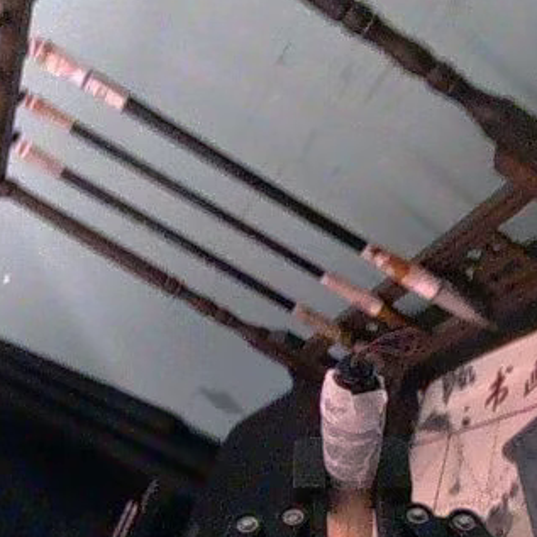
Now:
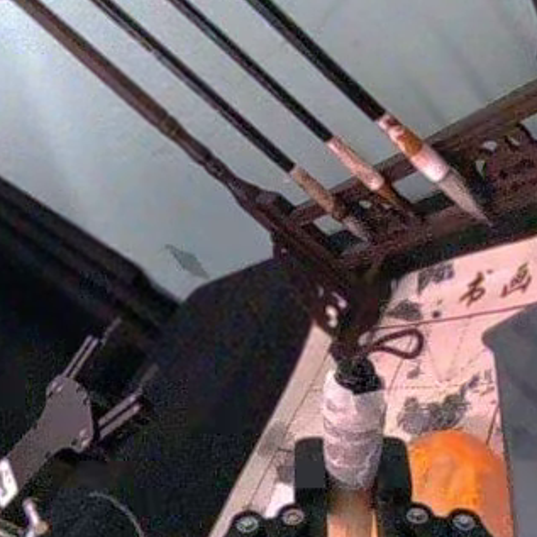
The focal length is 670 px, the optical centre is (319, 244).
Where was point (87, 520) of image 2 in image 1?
out of view
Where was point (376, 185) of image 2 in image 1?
[376, 309]
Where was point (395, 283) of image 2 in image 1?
[421, 395]
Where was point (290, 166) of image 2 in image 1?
[291, 305]
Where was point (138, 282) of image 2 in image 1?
[176, 429]
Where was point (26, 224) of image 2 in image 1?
[59, 392]
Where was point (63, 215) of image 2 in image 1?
[93, 377]
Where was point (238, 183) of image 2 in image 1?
[247, 328]
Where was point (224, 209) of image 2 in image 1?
[241, 351]
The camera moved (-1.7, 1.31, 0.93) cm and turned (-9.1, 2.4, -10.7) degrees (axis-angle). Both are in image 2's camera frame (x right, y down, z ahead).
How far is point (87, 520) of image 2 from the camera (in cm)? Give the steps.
In image 1: out of view, so can't triangulate
Estimated depth: about 72.0 cm
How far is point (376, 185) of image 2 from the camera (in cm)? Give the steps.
In image 1: (376, 309)
Lens distortion: small
With the camera's turn undone = (376, 309) rotated by (9.1, -2.4, 10.7) degrees = (345, 210)
Disparity in x = 345 - 376 = -31 px
Pixels from centre = 345 - 319 = 26 px
Depth = (focal length * move right - pixels from centre * move ahead) / disparity = (670 * (-1.7) - 26 * 0.93) / (-31) = (-1139 - 24.18) / (-31) = -1163.18 / (-31) = 37.5 cm
